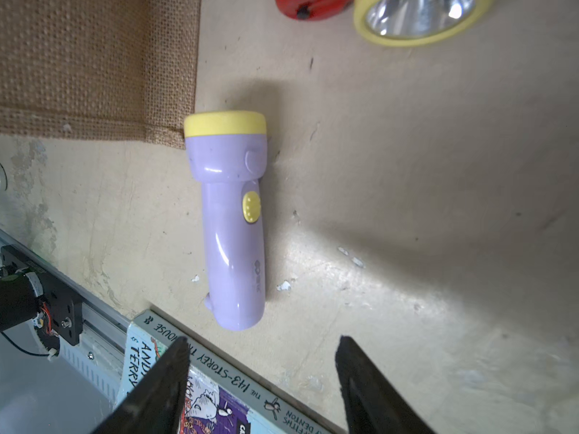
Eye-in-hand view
Question: camera to the spot at (x=440, y=74) distance pls
In millimetres, please.
Answer: 117 millimetres

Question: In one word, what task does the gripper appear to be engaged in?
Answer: Grasping

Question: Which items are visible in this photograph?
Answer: Two flashlights, a book, a woven burlap-like item, a red object, gripper fingers, and wired hardware

Question: Need depth of the spot at (x=138, y=327) from the camera. In millimetres, please.
Answer: 208 millimetres

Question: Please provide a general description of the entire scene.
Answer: A lilac flashlight with a yellow rim lies on a worn, pale surface, in front of two dark gripper fingers. A woven burlap-like item is at the upper left, while a red object and another yellow-rimmed flashlight are partly visible at the top. A book with an illustrated cover and some mechanical parts with wires appear at the lower left.

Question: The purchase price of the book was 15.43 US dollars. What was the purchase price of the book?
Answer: 15.43 US dollars

Question: distance camera the lilac flashlight at (x=233, y=225)
In millimetres, please.
Answer: 132 millimetres

